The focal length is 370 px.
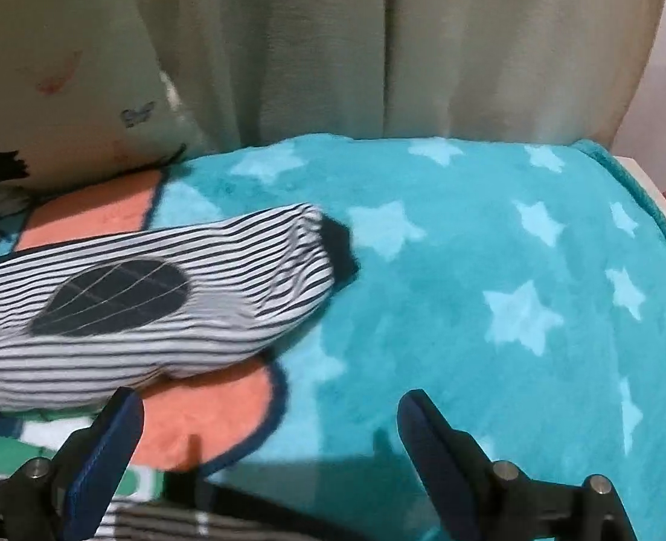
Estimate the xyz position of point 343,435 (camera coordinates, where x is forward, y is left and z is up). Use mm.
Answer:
(173, -8, -82)

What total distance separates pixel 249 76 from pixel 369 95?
11.2 cm

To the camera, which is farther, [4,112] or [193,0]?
[193,0]

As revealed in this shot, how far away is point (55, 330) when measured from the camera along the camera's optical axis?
0.525 feet

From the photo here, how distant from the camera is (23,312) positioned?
0.609 feet

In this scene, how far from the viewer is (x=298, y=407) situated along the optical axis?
18.1 cm

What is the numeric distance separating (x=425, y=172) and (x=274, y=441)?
0.828ft

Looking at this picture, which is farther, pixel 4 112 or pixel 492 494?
pixel 4 112

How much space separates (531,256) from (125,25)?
31.7cm

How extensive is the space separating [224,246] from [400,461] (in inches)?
6.34

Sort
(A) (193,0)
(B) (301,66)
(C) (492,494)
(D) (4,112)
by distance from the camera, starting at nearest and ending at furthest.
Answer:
(C) (492,494)
(D) (4,112)
(A) (193,0)
(B) (301,66)

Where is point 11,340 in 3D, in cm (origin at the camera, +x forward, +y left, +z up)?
(14.3, 17.3, -3.7)

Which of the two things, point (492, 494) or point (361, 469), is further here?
point (361, 469)

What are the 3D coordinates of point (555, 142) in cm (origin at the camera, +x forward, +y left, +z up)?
(40.5, -29.8, 16.7)

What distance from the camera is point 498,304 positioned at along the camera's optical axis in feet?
0.75

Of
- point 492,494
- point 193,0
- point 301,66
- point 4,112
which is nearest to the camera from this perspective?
point 492,494

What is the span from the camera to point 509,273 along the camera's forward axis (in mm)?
247

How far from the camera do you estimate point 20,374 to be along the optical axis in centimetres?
13.8

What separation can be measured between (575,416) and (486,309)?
9.4cm

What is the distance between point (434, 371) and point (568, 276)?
0.15 meters

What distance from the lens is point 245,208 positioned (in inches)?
10.66

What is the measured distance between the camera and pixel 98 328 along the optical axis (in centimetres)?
16.7

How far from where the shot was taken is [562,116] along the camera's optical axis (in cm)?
37.4
